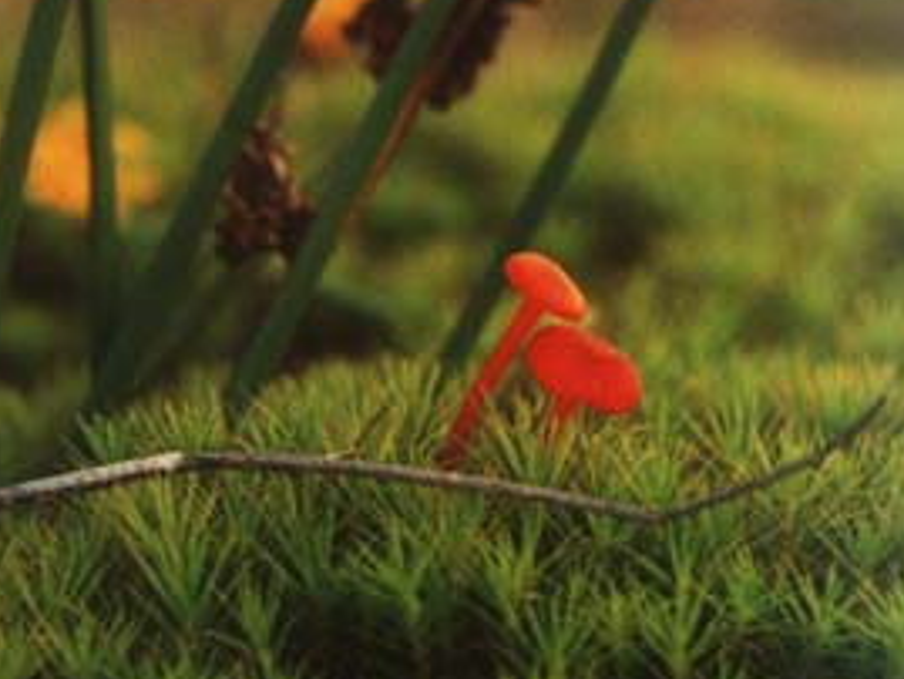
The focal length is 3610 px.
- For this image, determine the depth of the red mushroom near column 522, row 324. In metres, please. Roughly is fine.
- Its depth is about 0.35 metres.
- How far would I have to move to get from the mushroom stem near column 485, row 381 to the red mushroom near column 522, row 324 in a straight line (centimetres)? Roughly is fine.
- It comes to 1 centimetre.
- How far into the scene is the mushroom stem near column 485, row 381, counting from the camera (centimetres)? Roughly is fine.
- Roughly 35 centimetres.
